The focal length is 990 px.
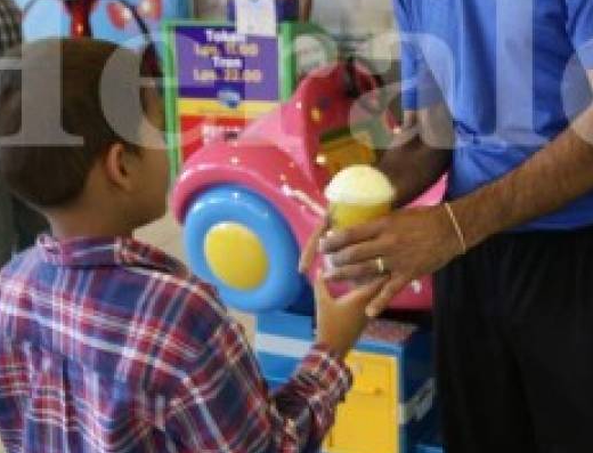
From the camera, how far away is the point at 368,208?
4.30 ft

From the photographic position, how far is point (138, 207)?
43.8 inches

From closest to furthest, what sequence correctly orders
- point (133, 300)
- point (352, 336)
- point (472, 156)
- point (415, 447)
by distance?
point (133, 300) → point (352, 336) → point (472, 156) → point (415, 447)

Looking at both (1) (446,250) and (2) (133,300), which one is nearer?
(2) (133,300)

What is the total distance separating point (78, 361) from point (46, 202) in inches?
6.9

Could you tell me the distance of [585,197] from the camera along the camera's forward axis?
142 cm

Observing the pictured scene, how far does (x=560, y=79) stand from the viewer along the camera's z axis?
138 cm

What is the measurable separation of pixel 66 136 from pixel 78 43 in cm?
12

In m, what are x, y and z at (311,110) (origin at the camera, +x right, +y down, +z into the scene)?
(0.04, -0.34, 2.91)

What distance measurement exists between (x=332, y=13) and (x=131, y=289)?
18.7 feet

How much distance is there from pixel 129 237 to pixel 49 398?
0.66 feet

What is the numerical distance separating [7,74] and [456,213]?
0.60m

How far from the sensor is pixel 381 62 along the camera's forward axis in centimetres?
629

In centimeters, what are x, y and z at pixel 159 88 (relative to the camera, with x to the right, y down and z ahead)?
(-17, -17, 123)

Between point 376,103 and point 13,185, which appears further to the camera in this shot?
point 376,103

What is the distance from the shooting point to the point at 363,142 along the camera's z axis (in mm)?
3118

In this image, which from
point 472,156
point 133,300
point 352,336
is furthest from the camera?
point 472,156

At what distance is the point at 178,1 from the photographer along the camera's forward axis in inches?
266

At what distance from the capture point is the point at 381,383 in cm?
267

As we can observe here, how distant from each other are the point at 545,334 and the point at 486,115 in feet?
1.09

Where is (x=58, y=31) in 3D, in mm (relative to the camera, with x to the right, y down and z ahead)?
(-1748, -1434, 7173)

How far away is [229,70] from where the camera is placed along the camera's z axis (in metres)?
5.55

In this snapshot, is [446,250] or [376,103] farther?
[376,103]
